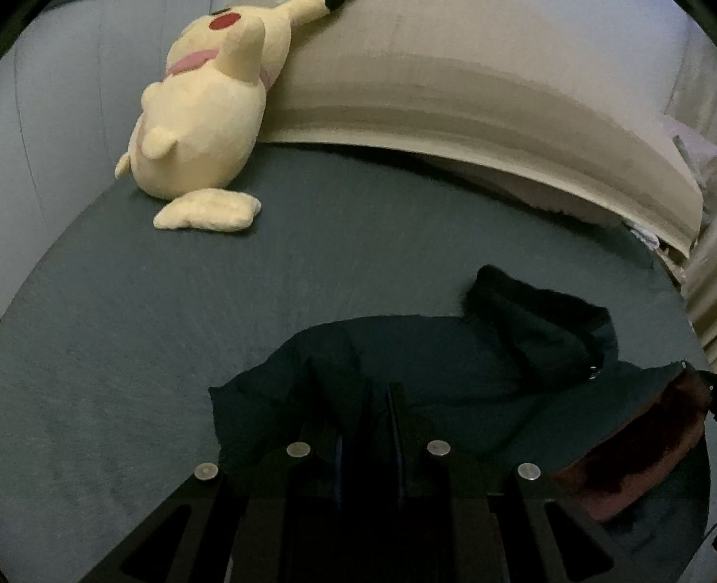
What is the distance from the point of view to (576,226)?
48.2 centimetres

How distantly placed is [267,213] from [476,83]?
0.326m

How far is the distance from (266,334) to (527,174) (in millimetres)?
424

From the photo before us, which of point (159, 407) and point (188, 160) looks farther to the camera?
point (188, 160)

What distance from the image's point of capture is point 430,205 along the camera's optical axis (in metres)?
0.374

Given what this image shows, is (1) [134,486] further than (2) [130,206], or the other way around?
(2) [130,206]

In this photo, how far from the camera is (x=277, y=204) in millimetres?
316

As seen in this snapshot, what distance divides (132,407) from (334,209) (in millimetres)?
275

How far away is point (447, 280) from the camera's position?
0.282 m

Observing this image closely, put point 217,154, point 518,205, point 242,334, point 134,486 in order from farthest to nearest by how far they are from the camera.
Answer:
1. point 518,205
2. point 217,154
3. point 242,334
4. point 134,486

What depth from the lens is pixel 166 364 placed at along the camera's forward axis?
0.577ft

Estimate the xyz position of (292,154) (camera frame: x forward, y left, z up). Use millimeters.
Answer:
(409, 99, 206)

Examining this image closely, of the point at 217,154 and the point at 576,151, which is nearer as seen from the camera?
the point at 217,154

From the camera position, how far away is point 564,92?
11.32 inches

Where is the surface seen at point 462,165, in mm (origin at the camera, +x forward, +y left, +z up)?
(422, -163, 202)

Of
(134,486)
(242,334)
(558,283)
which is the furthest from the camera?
(558,283)

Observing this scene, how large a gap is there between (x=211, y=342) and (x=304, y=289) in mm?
87

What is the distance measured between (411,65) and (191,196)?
322 mm

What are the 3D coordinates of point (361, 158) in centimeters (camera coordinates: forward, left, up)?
(43.5, -0.4, 20.9)

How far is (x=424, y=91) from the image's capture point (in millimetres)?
333

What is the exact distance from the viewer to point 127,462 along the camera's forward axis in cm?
12.4

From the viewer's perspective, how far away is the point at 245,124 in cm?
26.3

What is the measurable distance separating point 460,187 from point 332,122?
22.1 centimetres
